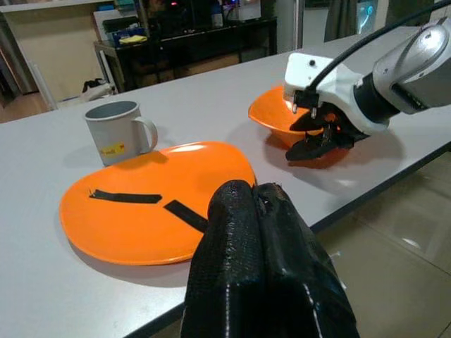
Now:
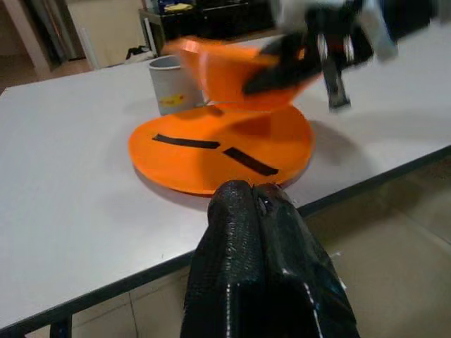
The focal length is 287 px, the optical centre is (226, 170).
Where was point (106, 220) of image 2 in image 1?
[28, 306]
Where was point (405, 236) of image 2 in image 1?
[372, 250]
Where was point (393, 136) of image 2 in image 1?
[335, 172]
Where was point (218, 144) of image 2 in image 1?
[160, 197]
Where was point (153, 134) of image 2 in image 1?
[90, 191]
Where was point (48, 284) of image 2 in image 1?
out of view
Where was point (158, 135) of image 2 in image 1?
[97, 191]
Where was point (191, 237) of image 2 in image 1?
[122, 318]
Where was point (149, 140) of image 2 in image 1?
[86, 198]
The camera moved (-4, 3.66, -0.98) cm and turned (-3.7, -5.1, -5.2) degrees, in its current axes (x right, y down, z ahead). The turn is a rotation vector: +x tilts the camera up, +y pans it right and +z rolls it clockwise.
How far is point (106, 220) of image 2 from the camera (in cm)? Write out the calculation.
Same point in image 1: (28, 306)
Lens distortion: small
Corrected for the turn = (28, 306) rotated by (3.7, 5.1, 5.2) degrees = (58, 262)
Shift in x = 58 − 106 = -48 px
Pixels from centre = 58 − 226 = -168 px
Depth = (focal length × move right − pixels from centre × move ahead) ÷ shift = (287 × (-4) − (-168) × (-0.98)) ÷ (-48) = (-1148 − 164.64) ÷ (-48) = -1312.64 ÷ (-48) = 27.3 cm
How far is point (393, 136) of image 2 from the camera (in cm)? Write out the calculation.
Same point in image 1: (335, 172)
Lens distortion: small
Corrected for the turn = (335, 172) rotated by (3.7, 5.1, 5.2) degrees = (366, 165)
Shift in y = 165 − 136 = 29 px
Pixels from centre = 165 − 170 = -5 px
Depth = (focal length × move down − pixels from centre × move ahead) ÷ shift = (287 × 3.66 − (-5) × (-0.98)) ÷ 29 = (1050.42 − 4.9) ÷ 29 = 1045.52 ÷ 29 = 36.1 cm
